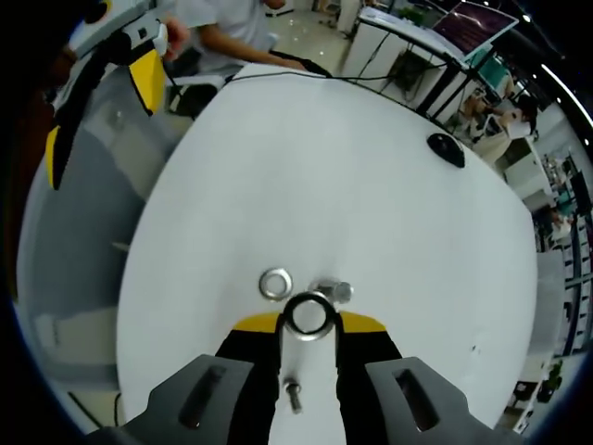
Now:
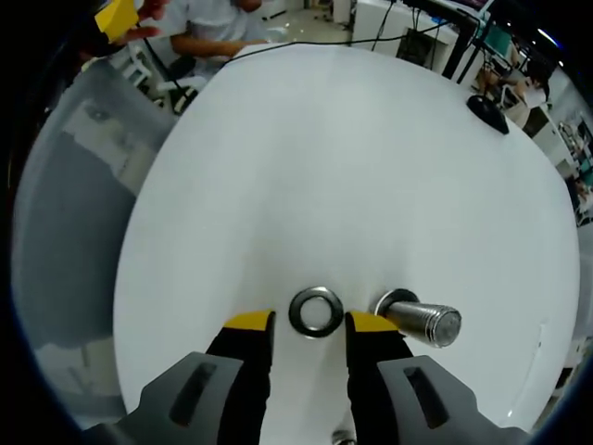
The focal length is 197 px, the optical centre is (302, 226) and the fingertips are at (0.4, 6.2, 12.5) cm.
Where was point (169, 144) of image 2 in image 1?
[178, 156]
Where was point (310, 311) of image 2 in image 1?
[271, 284]
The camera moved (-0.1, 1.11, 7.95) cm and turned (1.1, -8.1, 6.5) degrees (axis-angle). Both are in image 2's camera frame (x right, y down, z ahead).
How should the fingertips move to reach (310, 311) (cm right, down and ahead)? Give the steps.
In image 1: (271, 284)
Lens distortion: too large to triangulate
Depth: about 12.0 cm
Right of the camera: about 0.5 cm
Down from the camera: about 5.6 cm
From the fingertips = (right, down, depth) - fingertips = (0.5, 5.6, 12.0) - (0.4, 6.2, 12.5) = (0.1, -0.6, -0.5) cm
Between the fingers? yes
